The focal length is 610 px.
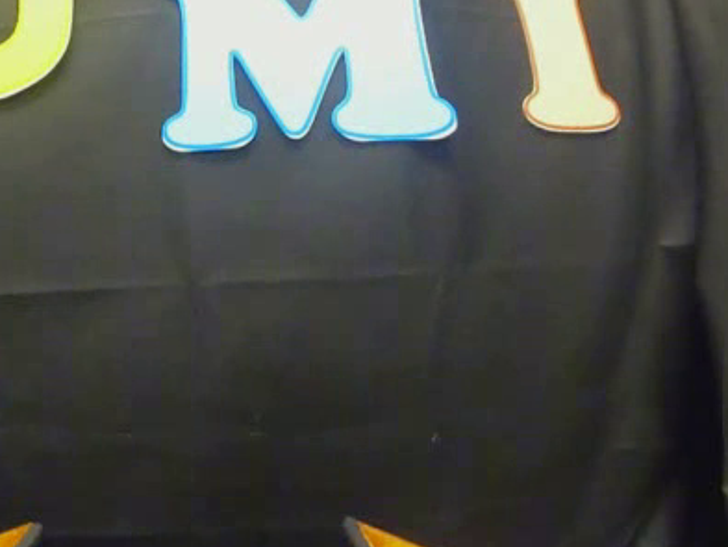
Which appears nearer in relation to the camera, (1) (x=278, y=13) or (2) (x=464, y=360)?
(1) (x=278, y=13)

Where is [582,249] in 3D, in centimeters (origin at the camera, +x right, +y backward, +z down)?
(30.1, -79.1, -3.9)

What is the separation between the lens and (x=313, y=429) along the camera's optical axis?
2.434 feet

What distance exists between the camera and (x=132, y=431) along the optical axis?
0.692 meters

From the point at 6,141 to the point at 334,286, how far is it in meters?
0.445

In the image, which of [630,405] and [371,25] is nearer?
[371,25]

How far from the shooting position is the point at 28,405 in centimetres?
65.5

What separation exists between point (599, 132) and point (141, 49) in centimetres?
61.0

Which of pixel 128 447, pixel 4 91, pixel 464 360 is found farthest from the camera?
pixel 464 360

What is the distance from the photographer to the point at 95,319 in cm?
66.7

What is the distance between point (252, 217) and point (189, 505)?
436mm

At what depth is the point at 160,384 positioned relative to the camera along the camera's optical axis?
2.274 ft

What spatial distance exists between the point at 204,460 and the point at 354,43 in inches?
24.55

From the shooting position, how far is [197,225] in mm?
682

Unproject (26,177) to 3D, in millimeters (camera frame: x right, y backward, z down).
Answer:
(-390, -628, -137)

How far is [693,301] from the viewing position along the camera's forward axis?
782 millimetres

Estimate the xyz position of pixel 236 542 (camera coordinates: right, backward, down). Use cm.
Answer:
(-15.7, -74.3, 42.2)

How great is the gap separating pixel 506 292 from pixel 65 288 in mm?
549

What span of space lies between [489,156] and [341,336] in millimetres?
317

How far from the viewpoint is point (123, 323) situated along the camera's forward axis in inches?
26.58

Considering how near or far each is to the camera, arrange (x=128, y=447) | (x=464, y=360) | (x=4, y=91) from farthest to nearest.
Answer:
(x=464, y=360) > (x=128, y=447) > (x=4, y=91)

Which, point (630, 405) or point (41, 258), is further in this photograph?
point (630, 405)

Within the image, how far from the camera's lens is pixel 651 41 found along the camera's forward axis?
0.792m
